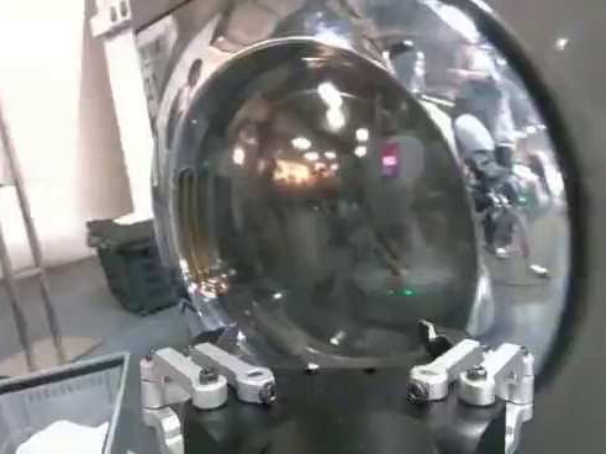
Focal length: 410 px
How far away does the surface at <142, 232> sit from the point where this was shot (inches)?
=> About 69.2 inches.
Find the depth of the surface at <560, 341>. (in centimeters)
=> About 38.2 centimeters.
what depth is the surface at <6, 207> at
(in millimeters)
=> About 2875 millimeters.
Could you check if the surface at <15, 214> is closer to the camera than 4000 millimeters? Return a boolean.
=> True
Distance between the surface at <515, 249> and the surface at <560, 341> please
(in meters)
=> About 0.099 meters.
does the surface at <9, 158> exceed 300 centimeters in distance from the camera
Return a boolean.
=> False
